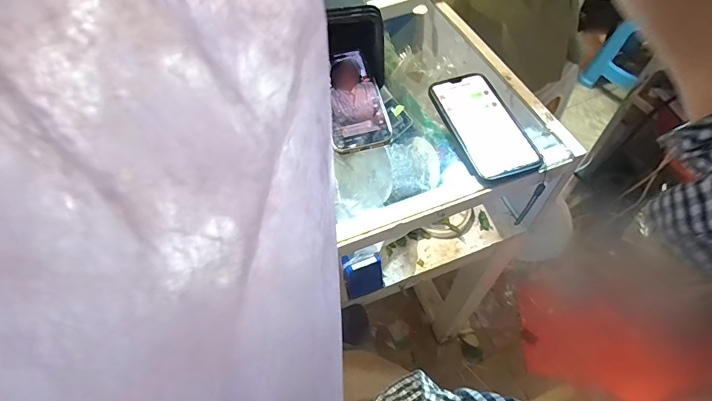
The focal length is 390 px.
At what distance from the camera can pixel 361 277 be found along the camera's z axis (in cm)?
50.5

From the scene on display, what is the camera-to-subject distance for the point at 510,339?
42.27 inches

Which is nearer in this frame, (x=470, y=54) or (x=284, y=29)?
(x=284, y=29)

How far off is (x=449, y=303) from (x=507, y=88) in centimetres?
68.9

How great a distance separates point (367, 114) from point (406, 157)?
9.2 cm

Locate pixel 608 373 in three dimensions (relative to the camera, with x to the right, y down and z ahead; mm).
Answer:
(631, 431, 976)

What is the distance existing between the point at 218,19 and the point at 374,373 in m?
0.478

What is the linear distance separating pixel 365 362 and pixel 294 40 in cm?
46.4

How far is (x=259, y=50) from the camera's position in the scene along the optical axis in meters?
0.081

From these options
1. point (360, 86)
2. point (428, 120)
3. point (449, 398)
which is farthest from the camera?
point (428, 120)

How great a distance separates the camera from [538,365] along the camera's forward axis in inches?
40.96

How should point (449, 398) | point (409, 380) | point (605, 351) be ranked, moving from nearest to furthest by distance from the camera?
point (449, 398) < point (409, 380) < point (605, 351)

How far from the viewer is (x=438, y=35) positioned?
24.93 inches

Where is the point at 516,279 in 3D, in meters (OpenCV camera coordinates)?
(0.453, 0.224, 1.102)

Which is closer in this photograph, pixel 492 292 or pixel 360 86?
pixel 360 86

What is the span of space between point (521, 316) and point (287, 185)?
3.720 feet

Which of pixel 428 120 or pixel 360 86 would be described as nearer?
pixel 360 86

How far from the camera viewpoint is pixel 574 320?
1.030m

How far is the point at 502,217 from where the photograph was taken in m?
0.585

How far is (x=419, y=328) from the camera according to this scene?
3.488 feet

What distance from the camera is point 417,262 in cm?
55.7

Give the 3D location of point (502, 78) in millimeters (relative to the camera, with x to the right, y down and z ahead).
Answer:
(193, -160, 513)

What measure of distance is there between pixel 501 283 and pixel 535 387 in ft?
0.904
